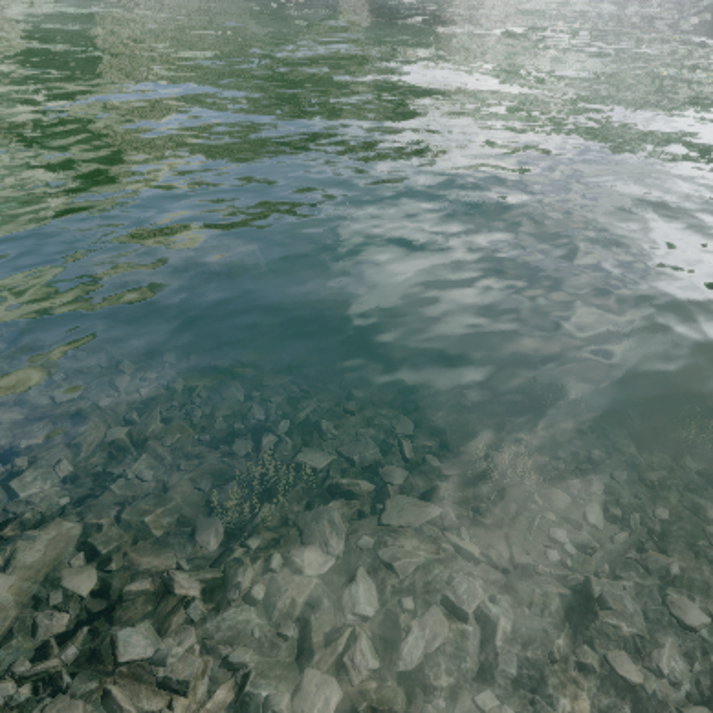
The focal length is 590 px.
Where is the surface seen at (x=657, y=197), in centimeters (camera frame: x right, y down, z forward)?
(325, -173, 576)

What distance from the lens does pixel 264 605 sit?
2.33 m

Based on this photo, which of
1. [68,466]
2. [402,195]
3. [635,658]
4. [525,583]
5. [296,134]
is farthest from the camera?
[296,134]

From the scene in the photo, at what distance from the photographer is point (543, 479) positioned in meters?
2.75

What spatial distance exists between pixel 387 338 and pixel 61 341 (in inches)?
70.0

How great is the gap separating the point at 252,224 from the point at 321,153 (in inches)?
70.3

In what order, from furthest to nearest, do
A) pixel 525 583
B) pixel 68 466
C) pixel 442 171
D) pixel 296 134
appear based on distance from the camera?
pixel 296 134, pixel 442 171, pixel 68 466, pixel 525 583

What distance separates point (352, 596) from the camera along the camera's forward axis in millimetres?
2315

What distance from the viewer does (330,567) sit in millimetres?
2443

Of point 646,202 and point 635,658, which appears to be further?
point 646,202

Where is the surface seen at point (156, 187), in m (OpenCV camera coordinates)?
(-1.64, -1.46, 5.05)

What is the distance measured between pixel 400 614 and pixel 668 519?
4.13ft

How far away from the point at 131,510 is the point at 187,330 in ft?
4.00

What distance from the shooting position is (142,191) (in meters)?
4.97

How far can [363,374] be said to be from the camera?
3.34 m

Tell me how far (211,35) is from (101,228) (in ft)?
19.6

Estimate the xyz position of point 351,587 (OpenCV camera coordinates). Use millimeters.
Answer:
(4, 825, 2340)

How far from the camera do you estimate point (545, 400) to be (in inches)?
125

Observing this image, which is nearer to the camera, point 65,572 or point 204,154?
point 65,572

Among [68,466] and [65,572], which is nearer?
[65,572]

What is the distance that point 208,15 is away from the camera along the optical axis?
29.0ft

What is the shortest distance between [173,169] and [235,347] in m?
2.68

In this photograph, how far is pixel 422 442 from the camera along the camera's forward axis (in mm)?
2944
